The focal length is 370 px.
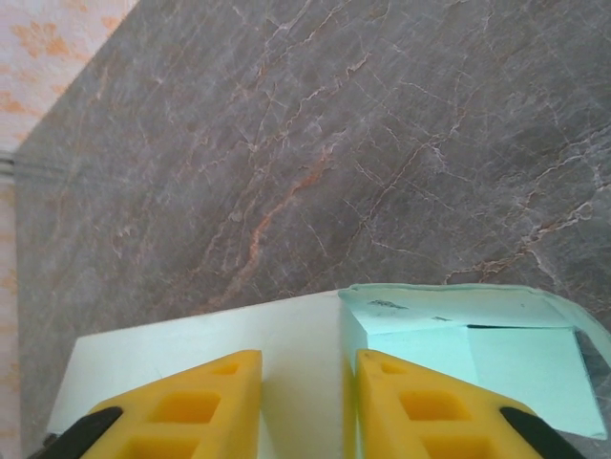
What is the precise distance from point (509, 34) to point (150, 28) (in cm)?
31.7

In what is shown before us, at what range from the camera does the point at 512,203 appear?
15.8cm

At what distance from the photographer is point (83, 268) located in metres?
0.39

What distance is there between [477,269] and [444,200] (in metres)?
0.04

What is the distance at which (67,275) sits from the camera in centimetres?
41.5

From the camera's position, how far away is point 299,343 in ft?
0.30

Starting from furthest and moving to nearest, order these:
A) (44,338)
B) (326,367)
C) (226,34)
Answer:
(44,338) > (226,34) > (326,367)

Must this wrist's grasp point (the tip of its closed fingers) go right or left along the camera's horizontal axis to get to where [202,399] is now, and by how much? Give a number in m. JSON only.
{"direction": "left", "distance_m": 0.021}

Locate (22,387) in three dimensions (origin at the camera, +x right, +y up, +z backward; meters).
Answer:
(-0.365, -0.205, -0.470)

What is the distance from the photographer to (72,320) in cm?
39.9

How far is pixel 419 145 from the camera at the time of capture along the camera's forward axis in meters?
0.18

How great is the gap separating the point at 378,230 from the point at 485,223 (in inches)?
2.04

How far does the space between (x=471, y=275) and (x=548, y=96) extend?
0.267 feet

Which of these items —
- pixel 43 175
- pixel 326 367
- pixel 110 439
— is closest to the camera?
pixel 110 439

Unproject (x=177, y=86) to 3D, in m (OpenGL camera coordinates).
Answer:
(-0.111, 0.118, -0.313)

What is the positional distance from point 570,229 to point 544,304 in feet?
0.10

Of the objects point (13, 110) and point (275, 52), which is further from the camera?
point (13, 110)

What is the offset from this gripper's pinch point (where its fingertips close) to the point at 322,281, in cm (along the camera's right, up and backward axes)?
(0.7, 0.4, -11.9)

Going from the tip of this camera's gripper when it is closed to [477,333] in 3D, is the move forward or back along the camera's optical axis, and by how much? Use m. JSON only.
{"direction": "forward", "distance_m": 0.064}

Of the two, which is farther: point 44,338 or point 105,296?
point 44,338

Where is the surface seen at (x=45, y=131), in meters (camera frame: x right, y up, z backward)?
(-0.349, 0.125, -0.488)

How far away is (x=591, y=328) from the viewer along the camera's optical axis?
13.9 cm

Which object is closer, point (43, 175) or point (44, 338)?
point (44, 338)

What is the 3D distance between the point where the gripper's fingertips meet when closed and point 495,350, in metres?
0.10

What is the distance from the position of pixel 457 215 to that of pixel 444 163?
0.085 ft

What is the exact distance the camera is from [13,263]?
0.52 m

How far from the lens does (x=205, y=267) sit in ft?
0.90
